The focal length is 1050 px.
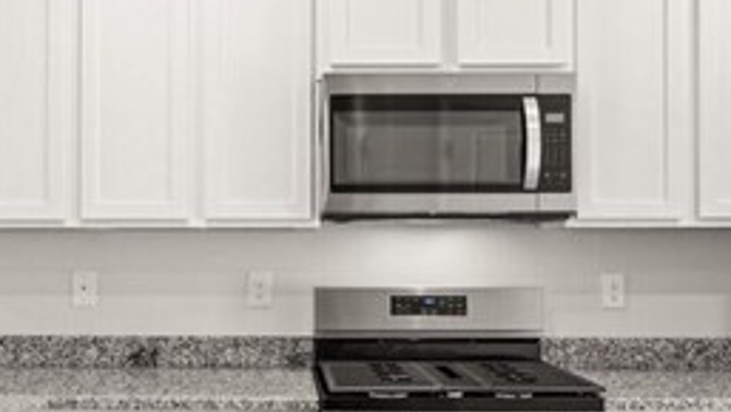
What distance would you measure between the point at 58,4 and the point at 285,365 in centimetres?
136

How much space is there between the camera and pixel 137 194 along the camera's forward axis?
313 centimetres

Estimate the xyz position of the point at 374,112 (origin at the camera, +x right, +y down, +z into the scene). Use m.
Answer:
(0.02, -0.27, 3.11)

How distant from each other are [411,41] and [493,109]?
31cm

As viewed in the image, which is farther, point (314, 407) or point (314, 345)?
point (314, 345)

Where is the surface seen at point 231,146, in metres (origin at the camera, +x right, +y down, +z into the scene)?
(-0.41, -0.18, 3.15)

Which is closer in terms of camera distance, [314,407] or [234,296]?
[314,407]

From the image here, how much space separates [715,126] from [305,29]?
1.27 metres

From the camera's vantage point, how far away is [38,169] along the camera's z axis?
310 cm

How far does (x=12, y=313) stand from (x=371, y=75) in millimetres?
1443

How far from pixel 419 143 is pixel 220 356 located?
3.27 feet

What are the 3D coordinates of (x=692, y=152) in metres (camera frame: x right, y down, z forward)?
(0.98, -0.16, 3.28)

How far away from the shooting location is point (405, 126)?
3.12 metres

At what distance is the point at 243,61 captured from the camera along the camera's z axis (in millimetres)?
3158

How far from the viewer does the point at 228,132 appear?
3.15m

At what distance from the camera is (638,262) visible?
11.8 feet

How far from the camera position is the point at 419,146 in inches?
123

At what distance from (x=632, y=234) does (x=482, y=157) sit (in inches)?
29.8

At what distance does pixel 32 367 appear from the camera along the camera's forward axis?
3.38 m

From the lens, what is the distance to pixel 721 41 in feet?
10.7
